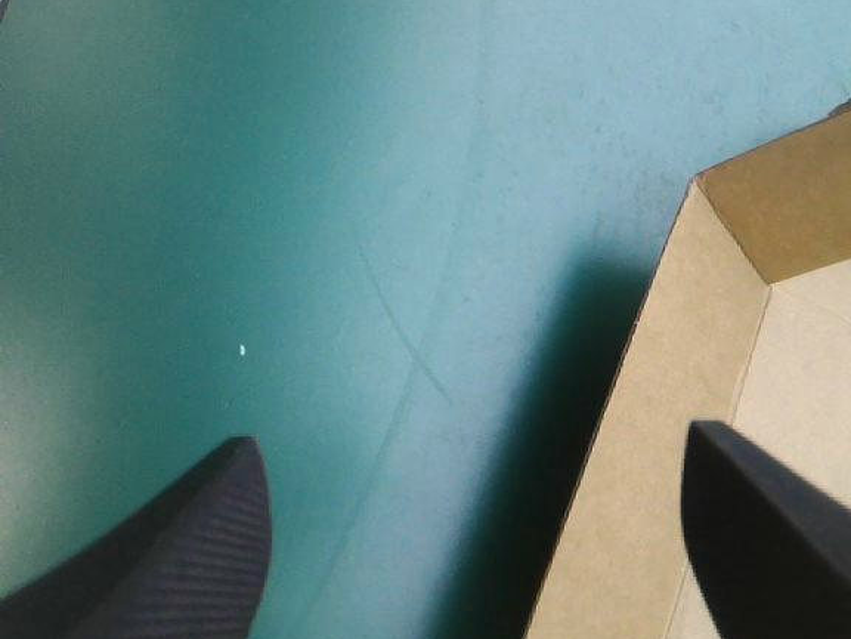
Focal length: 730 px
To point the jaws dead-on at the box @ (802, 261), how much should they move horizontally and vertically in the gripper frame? Right: 156 millimeters / down: 36 millimeters
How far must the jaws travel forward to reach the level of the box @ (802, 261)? 221 millimeters
